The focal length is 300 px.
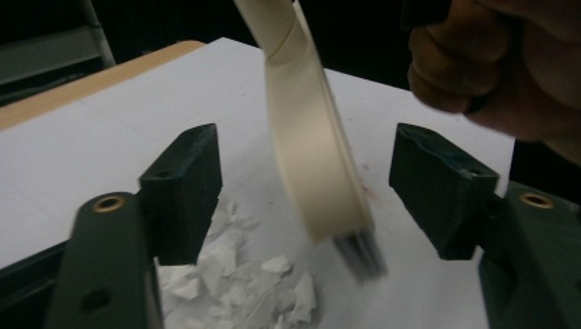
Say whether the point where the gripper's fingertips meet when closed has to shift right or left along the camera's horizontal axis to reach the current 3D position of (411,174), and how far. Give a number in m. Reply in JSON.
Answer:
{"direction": "right", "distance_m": 0.036}

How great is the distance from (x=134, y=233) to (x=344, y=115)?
1.134 ft

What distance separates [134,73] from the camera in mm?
486

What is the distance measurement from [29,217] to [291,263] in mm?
224

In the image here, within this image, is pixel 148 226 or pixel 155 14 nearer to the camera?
pixel 148 226

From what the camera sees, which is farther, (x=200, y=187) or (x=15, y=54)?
(x=15, y=54)

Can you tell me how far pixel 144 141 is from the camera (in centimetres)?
33.0

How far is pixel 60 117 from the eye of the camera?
0.36m

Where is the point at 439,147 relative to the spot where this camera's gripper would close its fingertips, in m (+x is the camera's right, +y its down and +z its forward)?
(0.041, -0.001, -0.017)

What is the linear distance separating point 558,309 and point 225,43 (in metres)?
0.59

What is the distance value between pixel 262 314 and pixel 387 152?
0.21 metres

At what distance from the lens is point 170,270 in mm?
218

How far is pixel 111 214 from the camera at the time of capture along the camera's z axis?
0.228ft

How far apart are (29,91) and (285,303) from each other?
1.74m

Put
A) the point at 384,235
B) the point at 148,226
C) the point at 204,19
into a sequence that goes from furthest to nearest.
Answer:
1. the point at 204,19
2. the point at 384,235
3. the point at 148,226

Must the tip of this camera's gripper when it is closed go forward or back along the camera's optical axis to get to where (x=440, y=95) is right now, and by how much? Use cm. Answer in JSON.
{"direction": "forward", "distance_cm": 3.3}

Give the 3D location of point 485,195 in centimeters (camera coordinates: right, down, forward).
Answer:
(5.1, 0.8, 7.7)

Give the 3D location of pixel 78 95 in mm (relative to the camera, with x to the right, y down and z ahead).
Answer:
(-310, -102, 432)

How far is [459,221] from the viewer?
0.08 m

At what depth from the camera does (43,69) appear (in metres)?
1.37

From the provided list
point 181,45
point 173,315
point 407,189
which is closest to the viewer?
point 407,189

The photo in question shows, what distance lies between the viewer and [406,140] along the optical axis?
0.10 m

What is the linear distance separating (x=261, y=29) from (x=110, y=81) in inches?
17.24

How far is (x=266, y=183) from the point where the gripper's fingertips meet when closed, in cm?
18.5

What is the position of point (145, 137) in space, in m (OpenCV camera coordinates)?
(-0.164, -0.031, 0.335)

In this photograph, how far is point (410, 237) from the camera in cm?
24.8
